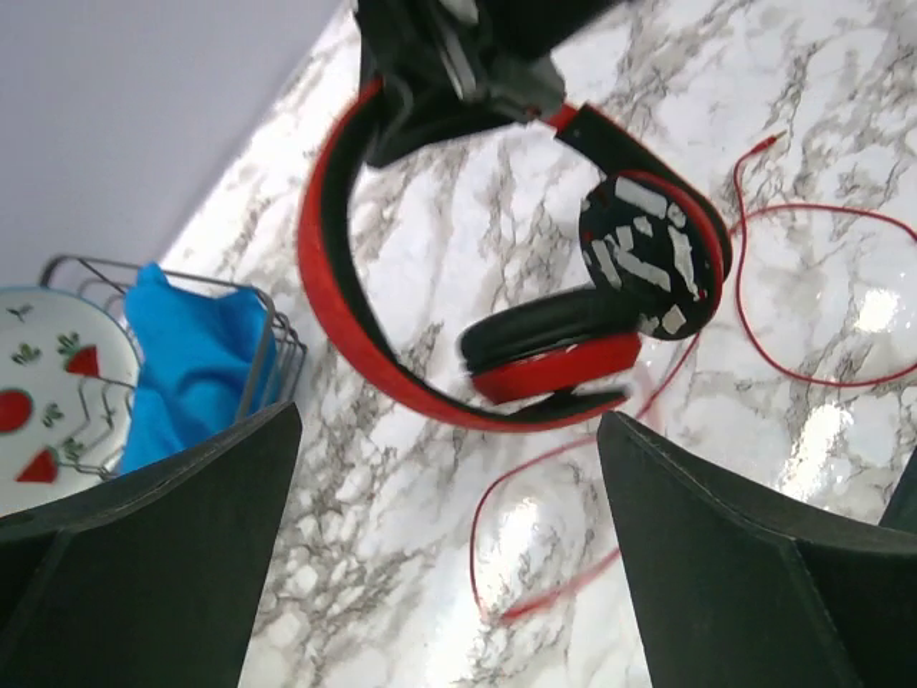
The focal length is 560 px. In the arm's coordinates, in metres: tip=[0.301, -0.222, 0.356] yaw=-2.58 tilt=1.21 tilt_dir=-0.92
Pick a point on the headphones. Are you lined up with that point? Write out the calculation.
Headphones: at (654, 240)
Going straight down, the gripper lands at: (548, 503)
Error right in the picture ≈ 0.075 m
Error up in the picture ≈ 0.102 m
Picture right, in the arm's axes = (cos(yaw), sin(yaw)) = (cos(-2.58), sin(-2.58)) = (-0.846, -0.533)
Picture up, in the arm's axes = (-sin(yaw), cos(yaw)) = (0.533, -0.846)
Move = error right × picture right + error up × picture up = 0.075 × (-0.846, -0.533) + 0.102 × (0.533, -0.846) = (-0.009, -0.126) m
Target = tip + move = (0.301, -0.222) + (-0.009, -0.126) = (0.292, -0.348) m
Length of the move = √((-0.009)² + (-0.126)²) = 0.126 m
Lined up (within 0.02 m)? 0.126 ≥ 0.02, so no
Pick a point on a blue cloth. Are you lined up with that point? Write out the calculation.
Blue cloth: at (198, 340)
Going straight down, the gripper lands at: (548, 503)
Error right in the picture ≈ -0.253 m
Error up in the picture ≈ 0.118 m
Picture right, in the arm's axes = (cos(yaw), sin(yaw)) = (cos(-2.58), sin(-2.58)) = (-0.846, -0.533)
Picture up, in the arm's axes = (-sin(yaw), cos(yaw)) = (0.533, -0.846)
Move = error right × picture right + error up × picture up = -0.253 × (-0.846, -0.533) + 0.118 × (0.533, -0.846) = (0.277, 0.035) m
Target = tip + move = (0.301, -0.222) + (0.277, 0.035) = (0.578, -0.187) m
Length of the move = √(0.277² + 0.035²) = 0.279 m
Lined up (within 0.02 m)? 0.279 ≥ 0.02, so no
